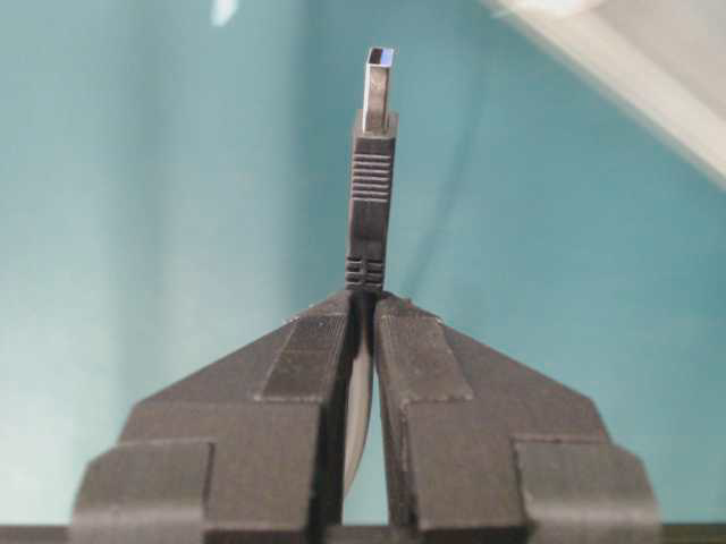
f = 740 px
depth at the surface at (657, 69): 24.5 cm
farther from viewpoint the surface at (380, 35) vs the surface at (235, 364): The surface at (380, 35)
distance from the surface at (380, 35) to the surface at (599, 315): 14.3 cm
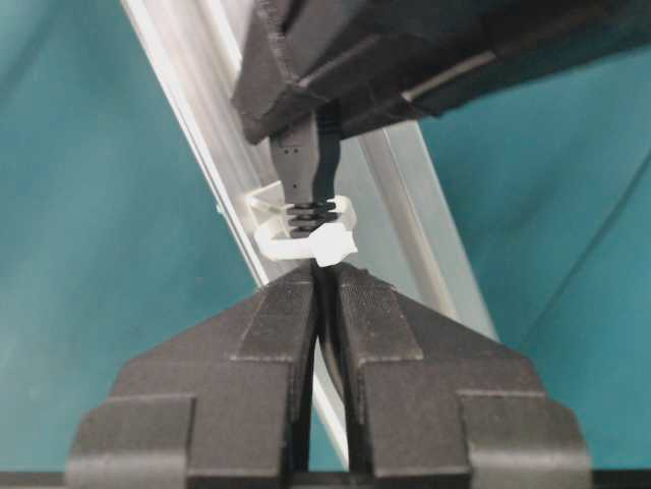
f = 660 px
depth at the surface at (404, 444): 7.3 cm
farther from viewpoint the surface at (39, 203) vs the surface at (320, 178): The surface at (39, 203)
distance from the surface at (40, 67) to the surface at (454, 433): 16.0 cm
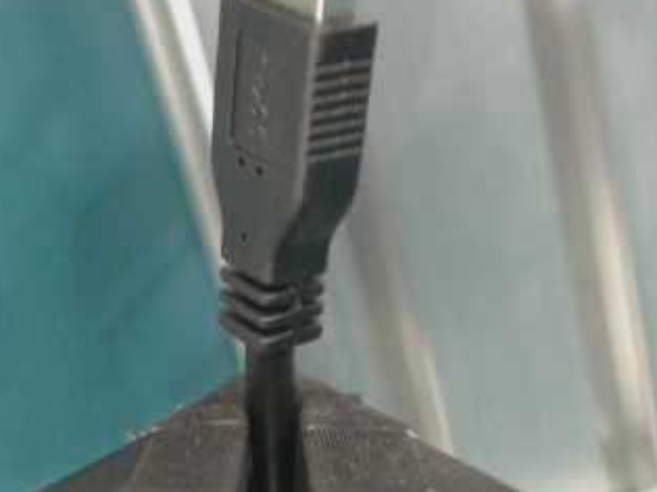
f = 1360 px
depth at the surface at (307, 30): 13.4 cm
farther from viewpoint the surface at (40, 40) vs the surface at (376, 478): The surface at (40, 40)
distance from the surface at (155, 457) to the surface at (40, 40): 7.1 cm
